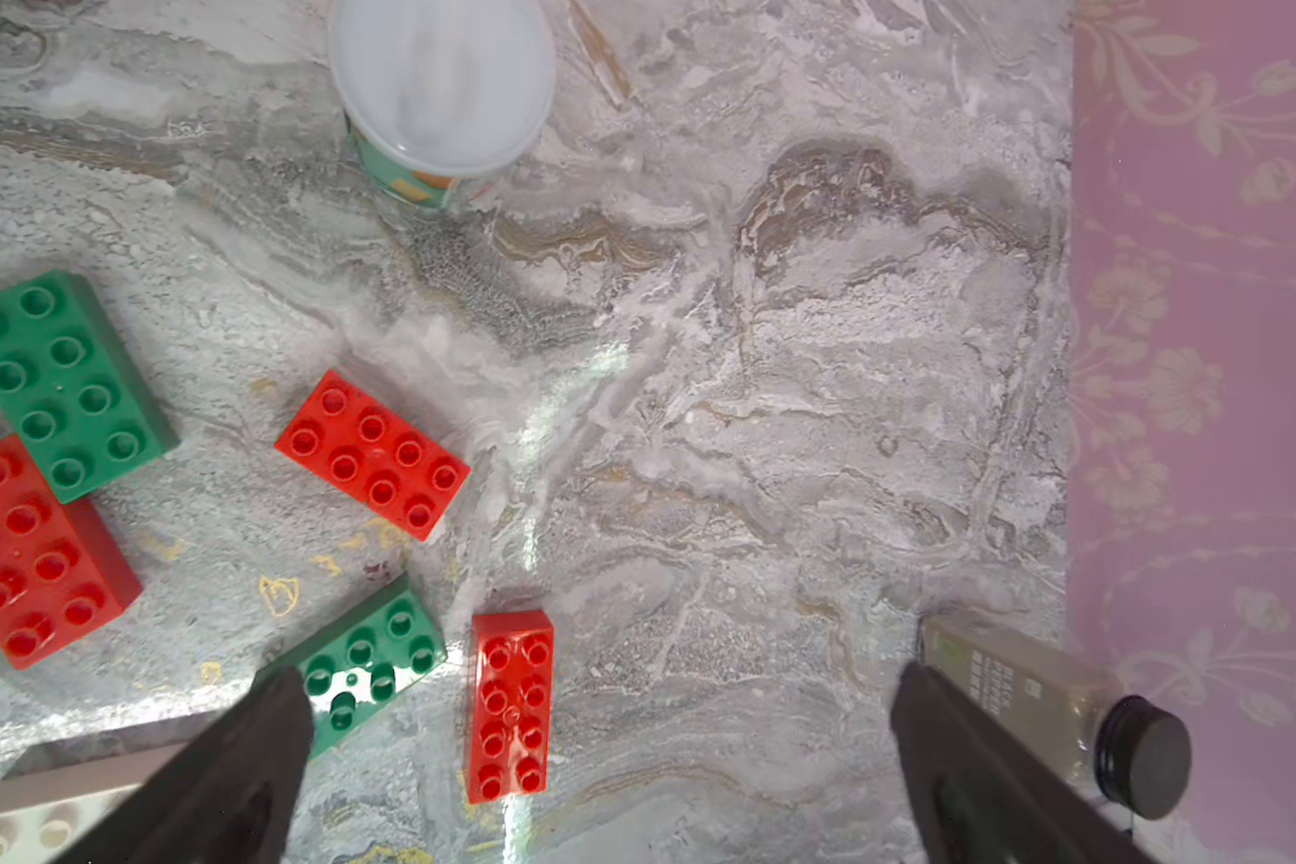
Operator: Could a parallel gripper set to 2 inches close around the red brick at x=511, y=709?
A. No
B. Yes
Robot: B.
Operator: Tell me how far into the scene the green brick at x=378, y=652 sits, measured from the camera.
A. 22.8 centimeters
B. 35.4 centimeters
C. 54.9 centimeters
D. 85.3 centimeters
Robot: A.
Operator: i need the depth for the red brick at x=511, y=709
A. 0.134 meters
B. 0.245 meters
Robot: B.
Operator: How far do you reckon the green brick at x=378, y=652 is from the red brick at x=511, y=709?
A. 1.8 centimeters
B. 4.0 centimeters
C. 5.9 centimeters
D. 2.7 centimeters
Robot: C.
